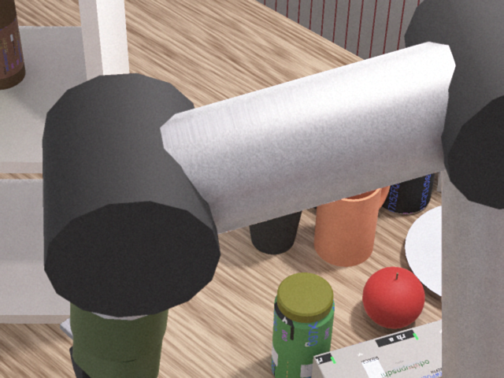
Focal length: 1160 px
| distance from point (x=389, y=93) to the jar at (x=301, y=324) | 0.61 meters |
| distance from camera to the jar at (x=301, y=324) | 1.19 meters |
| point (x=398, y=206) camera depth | 1.45 meters |
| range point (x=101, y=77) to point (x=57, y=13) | 1.14 meters |
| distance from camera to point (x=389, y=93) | 0.61 meters |
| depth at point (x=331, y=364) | 1.21 meters |
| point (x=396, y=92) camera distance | 0.61 meters |
